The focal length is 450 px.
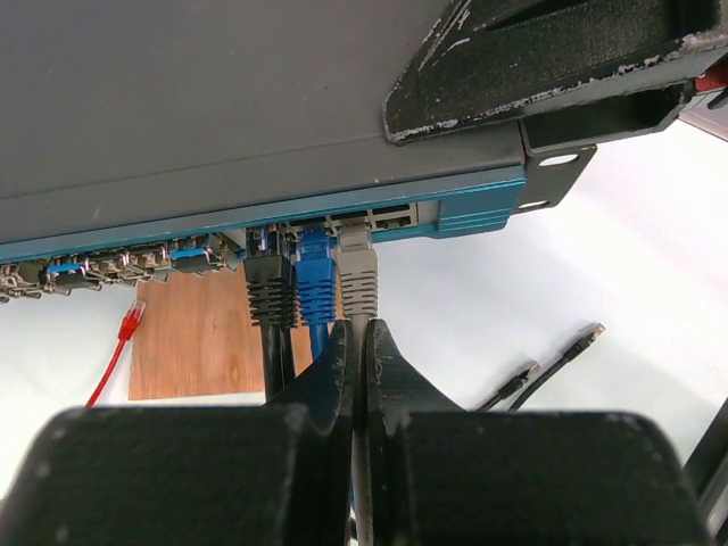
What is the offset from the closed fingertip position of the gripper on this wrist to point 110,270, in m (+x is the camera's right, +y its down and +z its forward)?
(-0.086, -0.020, 0.001)

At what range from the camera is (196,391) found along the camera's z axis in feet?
1.414

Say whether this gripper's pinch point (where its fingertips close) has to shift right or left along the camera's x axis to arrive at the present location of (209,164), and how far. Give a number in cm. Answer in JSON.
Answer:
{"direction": "left", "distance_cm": 4.7}

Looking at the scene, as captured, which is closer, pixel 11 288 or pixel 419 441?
pixel 419 441

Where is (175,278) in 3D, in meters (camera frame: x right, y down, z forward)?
(-0.202, 0.002, 0.465)

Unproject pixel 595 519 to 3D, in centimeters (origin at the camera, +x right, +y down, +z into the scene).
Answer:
(1.5, 1.7, 3.0)

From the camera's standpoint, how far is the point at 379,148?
13.1cm

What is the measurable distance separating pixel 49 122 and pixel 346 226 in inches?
4.25

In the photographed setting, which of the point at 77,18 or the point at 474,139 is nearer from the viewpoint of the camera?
the point at 474,139

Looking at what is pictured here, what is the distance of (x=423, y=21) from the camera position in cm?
13.9

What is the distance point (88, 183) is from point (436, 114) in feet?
0.368

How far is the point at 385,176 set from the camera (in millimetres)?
129

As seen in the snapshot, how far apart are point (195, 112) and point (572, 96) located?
0.112 metres

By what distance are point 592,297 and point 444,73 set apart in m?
0.344

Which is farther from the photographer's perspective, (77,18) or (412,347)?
(412,347)

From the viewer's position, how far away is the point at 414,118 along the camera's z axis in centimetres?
12.5

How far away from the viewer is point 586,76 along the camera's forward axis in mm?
99

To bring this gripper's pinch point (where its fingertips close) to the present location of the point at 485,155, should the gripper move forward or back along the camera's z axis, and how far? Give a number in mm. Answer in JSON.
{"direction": "back", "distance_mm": 23}

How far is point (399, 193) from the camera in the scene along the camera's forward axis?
12.9cm

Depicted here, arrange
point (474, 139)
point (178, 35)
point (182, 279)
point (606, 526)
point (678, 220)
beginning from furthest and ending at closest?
point (182, 279) > point (678, 220) > point (178, 35) > point (474, 139) > point (606, 526)

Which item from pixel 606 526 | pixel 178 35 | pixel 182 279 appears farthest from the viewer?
pixel 182 279

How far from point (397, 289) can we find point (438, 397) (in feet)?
1.150

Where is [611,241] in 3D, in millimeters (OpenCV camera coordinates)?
(227, -32, 412)

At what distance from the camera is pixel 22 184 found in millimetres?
146

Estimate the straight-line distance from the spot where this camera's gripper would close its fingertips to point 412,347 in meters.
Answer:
0.275

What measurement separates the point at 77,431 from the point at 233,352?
0.419 metres

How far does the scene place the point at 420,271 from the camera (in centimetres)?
43.4
